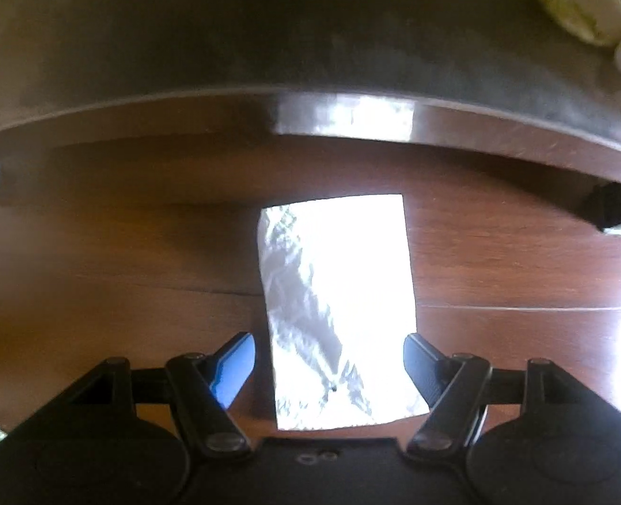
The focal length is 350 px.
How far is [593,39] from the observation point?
0.328ft

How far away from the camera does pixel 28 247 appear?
0.208 metres

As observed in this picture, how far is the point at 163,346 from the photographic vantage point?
0.197m

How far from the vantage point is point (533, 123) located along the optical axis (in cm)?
10.9

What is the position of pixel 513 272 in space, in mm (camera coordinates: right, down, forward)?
(122, 12, 188)

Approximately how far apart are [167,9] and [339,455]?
16.4cm

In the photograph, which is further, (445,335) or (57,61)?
(445,335)

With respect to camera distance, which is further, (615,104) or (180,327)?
(180,327)

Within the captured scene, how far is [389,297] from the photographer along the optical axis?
7.27 inches

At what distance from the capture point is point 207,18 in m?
0.114

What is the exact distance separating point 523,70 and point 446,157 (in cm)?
9.2

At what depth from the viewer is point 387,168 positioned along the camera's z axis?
7.66 inches

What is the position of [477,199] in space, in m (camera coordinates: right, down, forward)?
(0.100, -0.032, 0.193)

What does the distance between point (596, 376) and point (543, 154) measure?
0.175 metres

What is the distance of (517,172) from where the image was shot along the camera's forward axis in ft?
0.633

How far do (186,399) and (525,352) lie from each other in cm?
19.9

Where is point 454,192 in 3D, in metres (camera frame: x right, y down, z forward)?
(0.084, -0.036, 0.193)

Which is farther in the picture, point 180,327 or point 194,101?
point 180,327

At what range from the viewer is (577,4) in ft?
0.308

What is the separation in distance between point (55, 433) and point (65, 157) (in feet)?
0.755

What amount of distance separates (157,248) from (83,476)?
175mm
